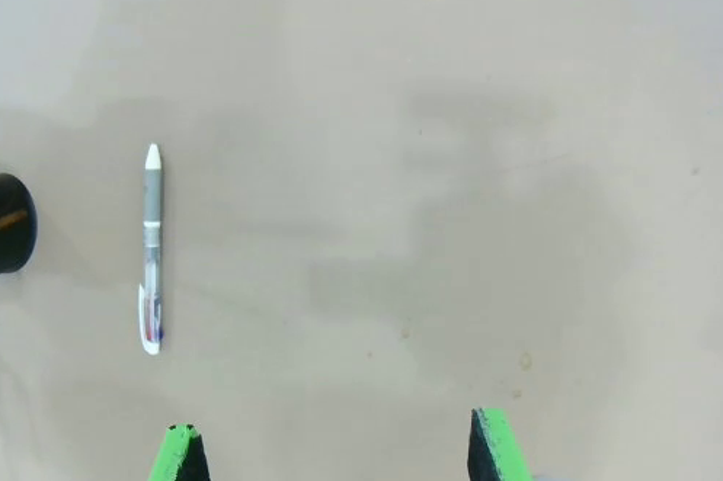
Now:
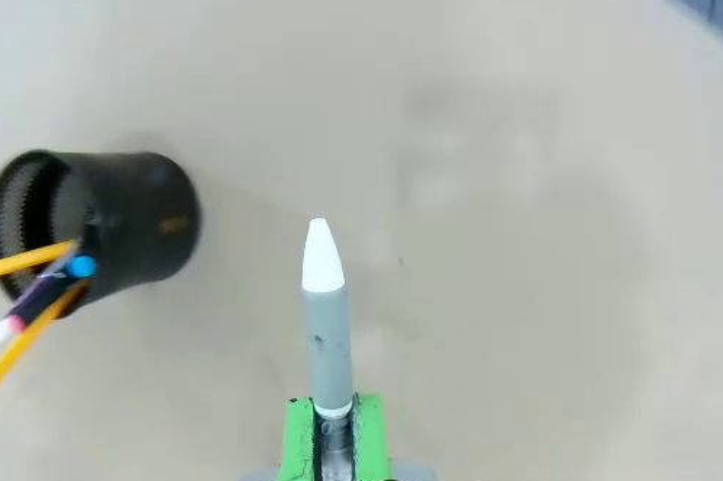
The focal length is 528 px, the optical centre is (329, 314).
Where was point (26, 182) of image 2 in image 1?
out of view
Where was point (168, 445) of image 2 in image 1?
[81, 406]
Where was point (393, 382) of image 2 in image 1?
[202, 270]
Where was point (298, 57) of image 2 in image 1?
[58, 69]
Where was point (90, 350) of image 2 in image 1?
[8, 352]
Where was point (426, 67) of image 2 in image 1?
[134, 29]
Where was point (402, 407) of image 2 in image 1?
[219, 289]
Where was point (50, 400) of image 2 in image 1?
out of view
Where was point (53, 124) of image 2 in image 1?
out of view
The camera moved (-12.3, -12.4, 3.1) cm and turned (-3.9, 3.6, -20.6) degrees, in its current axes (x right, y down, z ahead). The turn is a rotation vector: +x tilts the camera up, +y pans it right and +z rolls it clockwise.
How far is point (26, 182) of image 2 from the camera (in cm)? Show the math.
In image 1: out of view, so can't triangulate
Depth ≈ 23.6 cm
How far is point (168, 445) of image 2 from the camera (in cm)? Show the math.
In image 1: (81, 406)
Lens distortion: too large to triangulate
Depth ≈ 35.2 cm
